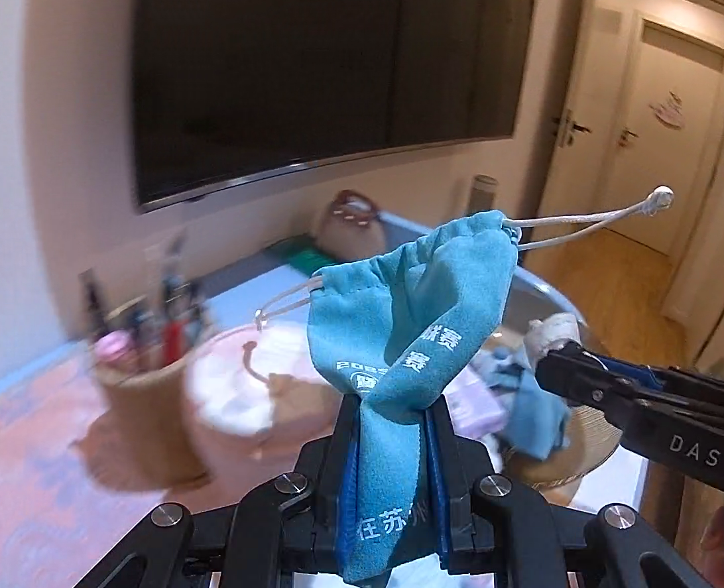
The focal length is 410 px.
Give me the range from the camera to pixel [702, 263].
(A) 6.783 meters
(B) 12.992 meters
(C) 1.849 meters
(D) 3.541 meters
C

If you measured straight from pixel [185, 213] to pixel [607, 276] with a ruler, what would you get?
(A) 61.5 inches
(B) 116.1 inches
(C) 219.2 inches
B

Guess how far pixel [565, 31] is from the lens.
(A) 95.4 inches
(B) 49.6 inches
B

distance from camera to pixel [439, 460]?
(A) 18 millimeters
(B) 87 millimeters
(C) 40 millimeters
B

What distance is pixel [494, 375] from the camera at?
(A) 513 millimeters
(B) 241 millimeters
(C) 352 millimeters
C

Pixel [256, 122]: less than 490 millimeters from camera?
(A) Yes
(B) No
A

